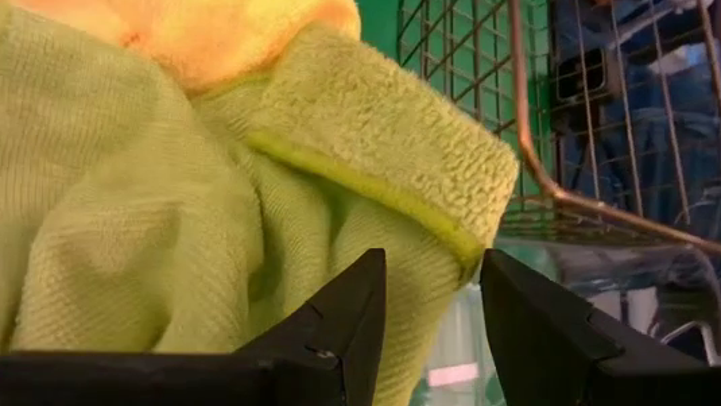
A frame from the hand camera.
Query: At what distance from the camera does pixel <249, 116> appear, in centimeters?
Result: 16.9 centimeters
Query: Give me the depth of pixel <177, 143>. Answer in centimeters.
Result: 15.1 centimeters
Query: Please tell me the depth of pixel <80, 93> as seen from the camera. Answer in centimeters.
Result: 13.8 centimeters
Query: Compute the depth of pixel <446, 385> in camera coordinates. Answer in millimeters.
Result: 266 millimeters
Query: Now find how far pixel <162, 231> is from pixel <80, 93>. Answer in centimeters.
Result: 5.2 centimeters
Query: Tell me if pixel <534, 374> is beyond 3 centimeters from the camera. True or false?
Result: true
